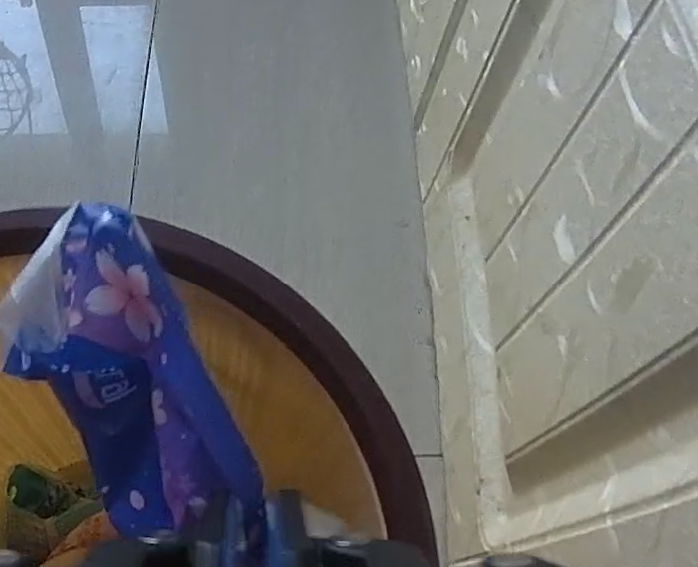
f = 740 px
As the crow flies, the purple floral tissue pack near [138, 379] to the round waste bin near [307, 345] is 81 mm.
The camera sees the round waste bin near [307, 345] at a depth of 235 mm.
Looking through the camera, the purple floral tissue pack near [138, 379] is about 162 mm away.
